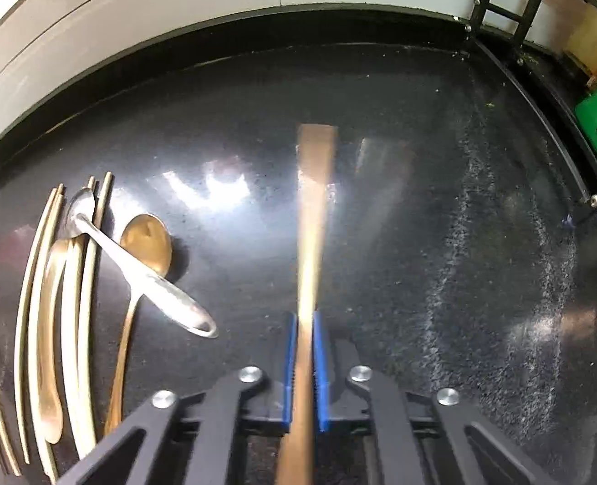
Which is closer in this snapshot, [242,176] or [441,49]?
[242,176]

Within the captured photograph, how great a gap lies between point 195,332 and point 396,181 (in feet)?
0.454

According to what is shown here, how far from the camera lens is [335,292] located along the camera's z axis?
0.133 metres

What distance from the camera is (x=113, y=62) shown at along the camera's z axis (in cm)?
18.3

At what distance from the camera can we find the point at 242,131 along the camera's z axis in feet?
0.575

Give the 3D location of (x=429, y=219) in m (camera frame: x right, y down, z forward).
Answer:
(0.074, -0.014, 0.145)

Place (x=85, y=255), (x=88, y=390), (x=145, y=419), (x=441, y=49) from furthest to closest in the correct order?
(x=441, y=49) > (x=85, y=255) > (x=88, y=390) > (x=145, y=419)

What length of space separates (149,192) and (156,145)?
0.042 m

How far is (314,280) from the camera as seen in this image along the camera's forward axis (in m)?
0.132

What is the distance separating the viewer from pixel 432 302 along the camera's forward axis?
128 millimetres

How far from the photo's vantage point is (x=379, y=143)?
16.7cm

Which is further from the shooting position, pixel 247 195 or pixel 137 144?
pixel 137 144

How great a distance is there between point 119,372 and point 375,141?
8.16 inches

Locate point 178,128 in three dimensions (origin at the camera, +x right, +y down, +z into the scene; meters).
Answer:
(-0.089, -0.085, 0.182)

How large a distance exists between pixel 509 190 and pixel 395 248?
0.343ft

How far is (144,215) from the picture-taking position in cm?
13.7

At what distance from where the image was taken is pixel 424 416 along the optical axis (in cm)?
6.2

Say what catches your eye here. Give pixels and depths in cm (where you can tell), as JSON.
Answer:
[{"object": "single chopstick", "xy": [315, 210], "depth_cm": 14.9}, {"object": "black wire rack", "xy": [533, 2]}, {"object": "metal spoon", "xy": [144, 273], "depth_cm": 13.0}, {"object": "gold spoon", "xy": [146, 242], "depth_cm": 13.2}]
